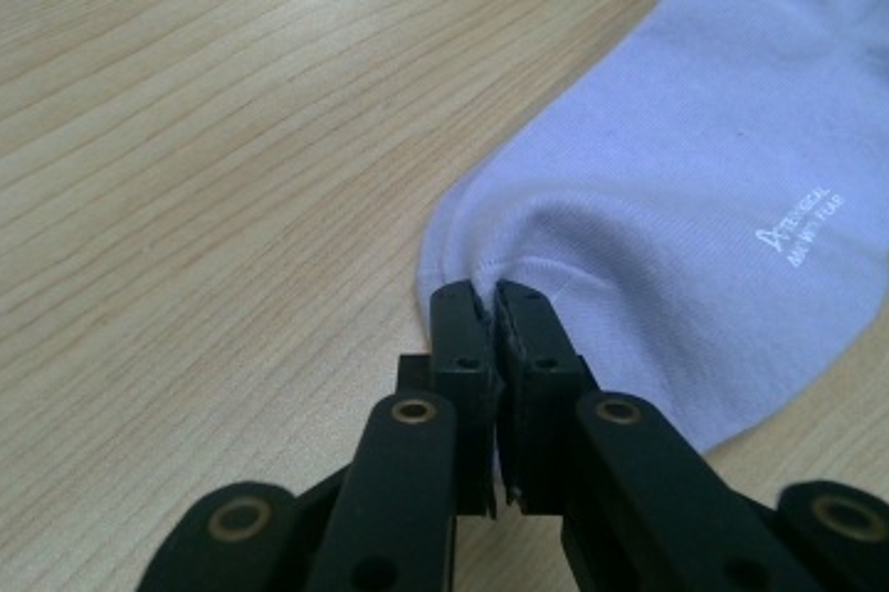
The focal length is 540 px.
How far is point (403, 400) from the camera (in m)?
0.072
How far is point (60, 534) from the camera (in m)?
0.100
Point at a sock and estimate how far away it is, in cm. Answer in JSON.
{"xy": [700, 201], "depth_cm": 11.6}
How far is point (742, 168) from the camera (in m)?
0.125
